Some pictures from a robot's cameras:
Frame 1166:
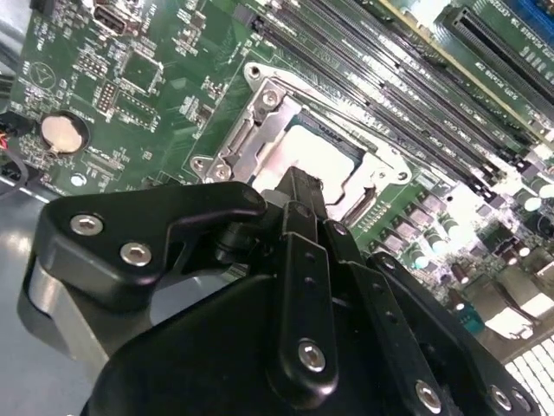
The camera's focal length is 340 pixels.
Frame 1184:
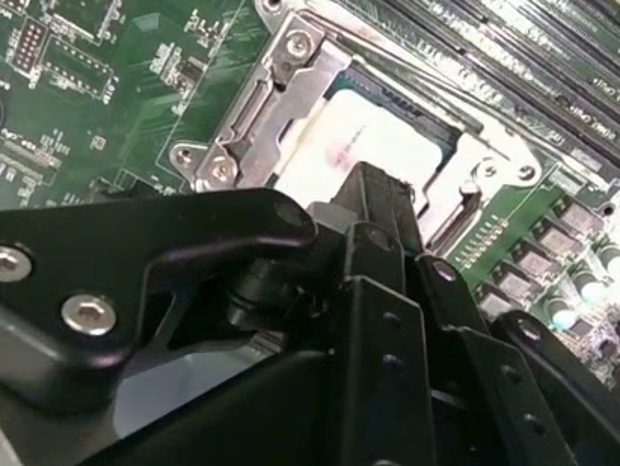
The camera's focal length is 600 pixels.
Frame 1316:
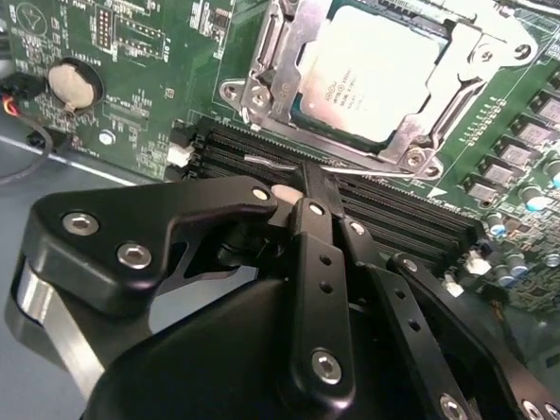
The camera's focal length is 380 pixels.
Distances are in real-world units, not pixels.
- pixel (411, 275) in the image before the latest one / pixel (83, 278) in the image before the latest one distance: 2.7 in
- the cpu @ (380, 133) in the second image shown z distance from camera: 7.0 in
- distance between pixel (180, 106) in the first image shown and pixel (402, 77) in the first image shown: 4.3 in
